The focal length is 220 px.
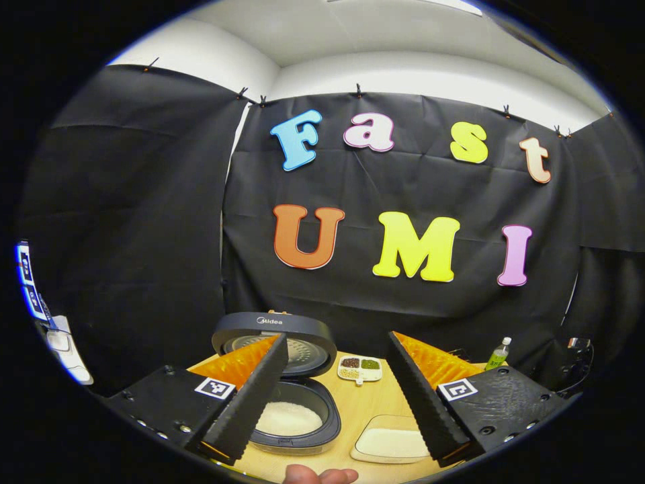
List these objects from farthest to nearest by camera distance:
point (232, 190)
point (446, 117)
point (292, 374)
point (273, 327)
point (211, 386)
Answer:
point (232, 190), point (446, 117), point (292, 374), point (273, 327), point (211, 386)

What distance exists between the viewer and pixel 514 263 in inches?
22.80

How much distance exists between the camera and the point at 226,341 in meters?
0.273

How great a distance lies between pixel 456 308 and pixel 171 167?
1.284 meters

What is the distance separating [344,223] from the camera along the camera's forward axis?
2.675 feet

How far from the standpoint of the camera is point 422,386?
2.66 inches

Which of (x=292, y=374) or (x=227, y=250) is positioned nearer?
(x=292, y=374)

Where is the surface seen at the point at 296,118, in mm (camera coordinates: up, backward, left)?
(647, -842, 137)

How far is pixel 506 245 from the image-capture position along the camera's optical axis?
0.602 meters

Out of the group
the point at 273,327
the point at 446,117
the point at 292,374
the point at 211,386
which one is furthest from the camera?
the point at 446,117

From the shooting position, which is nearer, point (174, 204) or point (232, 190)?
point (174, 204)

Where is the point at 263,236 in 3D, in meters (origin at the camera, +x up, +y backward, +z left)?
(0.028, -0.904, 0.255)

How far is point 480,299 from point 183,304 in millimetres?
1219

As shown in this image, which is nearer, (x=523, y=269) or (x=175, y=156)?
(x=523, y=269)

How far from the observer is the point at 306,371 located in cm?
36.0

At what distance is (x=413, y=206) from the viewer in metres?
0.739

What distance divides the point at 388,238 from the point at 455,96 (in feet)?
2.804

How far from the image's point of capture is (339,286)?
0.825 metres

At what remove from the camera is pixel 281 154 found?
0.885m

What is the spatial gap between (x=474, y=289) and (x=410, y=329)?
31.2cm

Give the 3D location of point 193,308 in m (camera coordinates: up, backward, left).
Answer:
(-0.330, -0.801, 0.589)

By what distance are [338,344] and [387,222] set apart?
0.608 metres

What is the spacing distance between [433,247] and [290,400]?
2.382 ft
